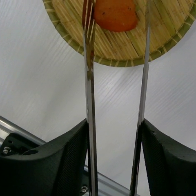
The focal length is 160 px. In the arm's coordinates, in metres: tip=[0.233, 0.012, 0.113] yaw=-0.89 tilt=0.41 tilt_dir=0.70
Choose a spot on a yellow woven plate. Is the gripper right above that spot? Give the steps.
Yellow woven plate: at (167, 28)
Where the gripper would land: (115, 82)
Offset right in the picture ≈ 0.062 m
Offset up in the picture ≈ 0.076 m
Picture right, in the arm's axes = (cos(yaw), sin(yaw)) = (cos(-0.89), sin(-0.89)) = (0.629, -0.777)
Picture up, in the arm's axes = (-sin(yaw), cos(yaw)) = (0.777, 0.629)
Move = offset right × picture right + offset up × picture up = 0.062 × (0.629, -0.777) + 0.076 × (0.777, 0.629) = (0.098, 0.000) m
Goal = tip + move = (0.233, 0.012) + (0.098, 0.000) = (0.331, 0.012) m
Length of the move = √(0.098² + 0.000²) = 0.098 m
Lined up (within 0.02 m)? 0.098 ≥ 0.02, so no
